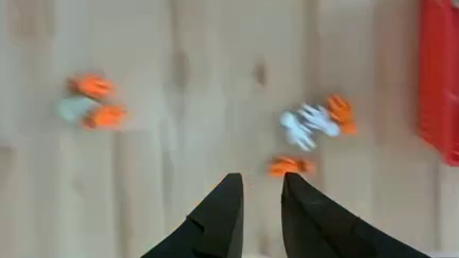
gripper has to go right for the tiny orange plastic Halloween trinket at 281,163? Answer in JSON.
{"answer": true}
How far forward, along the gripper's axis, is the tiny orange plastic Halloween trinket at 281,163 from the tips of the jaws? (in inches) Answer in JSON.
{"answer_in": 6.3}
